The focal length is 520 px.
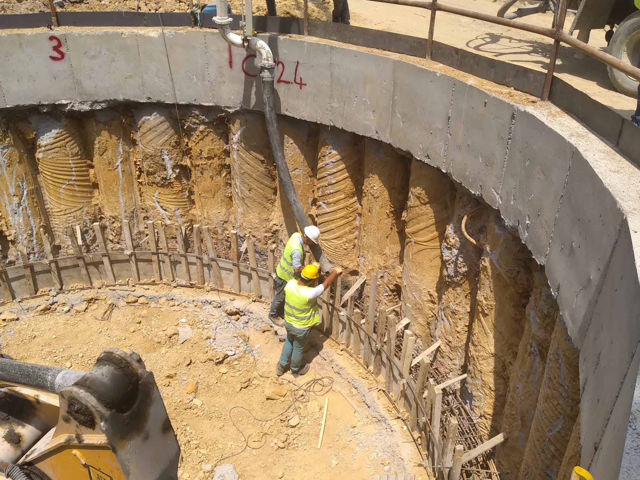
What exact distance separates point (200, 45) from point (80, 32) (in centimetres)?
183

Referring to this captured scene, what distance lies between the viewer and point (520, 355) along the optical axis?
5087 mm

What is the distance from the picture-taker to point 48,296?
336 inches

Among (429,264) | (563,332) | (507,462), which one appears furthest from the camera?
(429,264)

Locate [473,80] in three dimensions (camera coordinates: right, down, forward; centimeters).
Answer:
(170, -176, 585)

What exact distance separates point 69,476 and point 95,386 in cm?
89

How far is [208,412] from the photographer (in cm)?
659

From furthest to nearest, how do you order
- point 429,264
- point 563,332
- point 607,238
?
point 429,264 > point 563,332 > point 607,238

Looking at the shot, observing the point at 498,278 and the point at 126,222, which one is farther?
the point at 126,222

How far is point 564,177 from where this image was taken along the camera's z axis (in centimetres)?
433

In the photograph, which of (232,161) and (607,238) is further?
(232,161)

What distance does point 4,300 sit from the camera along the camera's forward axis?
844 centimetres

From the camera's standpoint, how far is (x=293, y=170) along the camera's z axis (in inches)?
324

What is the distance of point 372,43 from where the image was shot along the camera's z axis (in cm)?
709

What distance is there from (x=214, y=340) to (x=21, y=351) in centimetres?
274

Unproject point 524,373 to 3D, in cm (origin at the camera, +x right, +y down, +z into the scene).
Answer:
(194, 127, 496)

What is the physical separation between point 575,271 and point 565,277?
0.62ft

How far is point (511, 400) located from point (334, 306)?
285cm

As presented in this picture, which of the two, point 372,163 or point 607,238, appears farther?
point 372,163

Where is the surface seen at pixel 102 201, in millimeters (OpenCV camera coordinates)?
(-3779, -659, 9087)

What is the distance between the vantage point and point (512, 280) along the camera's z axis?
17.6ft

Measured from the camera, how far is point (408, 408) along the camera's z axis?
249 inches

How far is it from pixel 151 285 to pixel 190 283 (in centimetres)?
68
